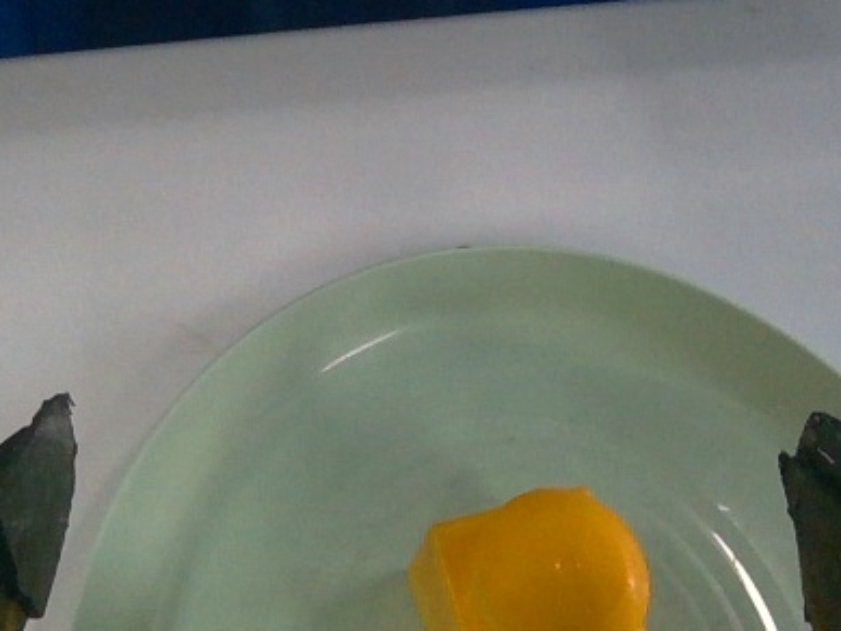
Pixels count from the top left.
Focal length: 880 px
If you push the green plate located at 284,547 toward the centre of the photo, on which side of it are you, left or right?
[A] right [B] left
[B]

Dragging the green plate located at 284,547 to the left in the image: away from the centre or toward the centre?
[A] toward the centre [B] away from the centre
[B]

